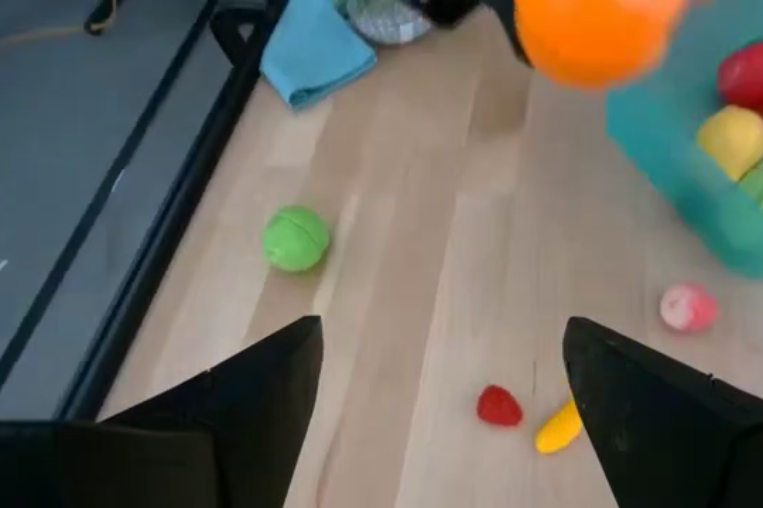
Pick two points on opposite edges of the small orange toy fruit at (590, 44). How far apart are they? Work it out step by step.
Real span: about 4.7 cm
Opposite edges: (522, 44), (667, 44)
Span in the image = 667 - 522 = 145 px
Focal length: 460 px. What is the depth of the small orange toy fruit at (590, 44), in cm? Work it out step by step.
Distance from the camera = focal length * real span / span in the image = 460 * 4.7 / 145 = 14.9 cm
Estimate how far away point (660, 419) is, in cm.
7.3
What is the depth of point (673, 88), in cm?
37.2
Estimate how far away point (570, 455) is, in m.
0.264
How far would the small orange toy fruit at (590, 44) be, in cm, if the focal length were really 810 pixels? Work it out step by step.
Distance from the camera = focal length * real span / span in the image = 810 * 4.7 / 145 = 26.3 cm
